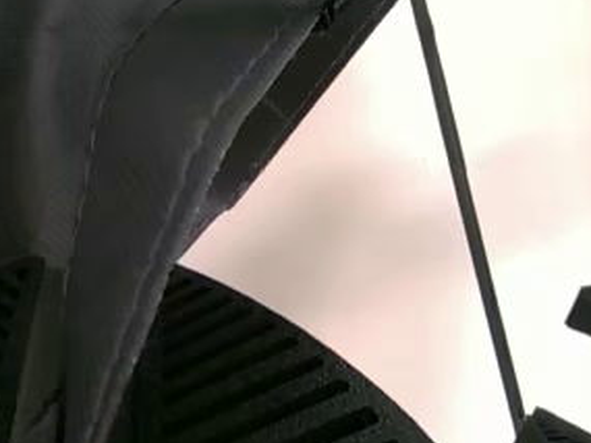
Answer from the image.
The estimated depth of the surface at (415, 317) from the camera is 53.9 cm.
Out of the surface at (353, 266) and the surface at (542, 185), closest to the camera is the surface at (353, 266).
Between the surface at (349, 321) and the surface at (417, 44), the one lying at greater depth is the surface at (417, 44).
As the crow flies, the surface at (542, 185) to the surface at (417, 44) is 16.6 cm.
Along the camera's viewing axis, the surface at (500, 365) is 59.7 cm out.
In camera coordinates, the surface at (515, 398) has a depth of 60.3 cm.
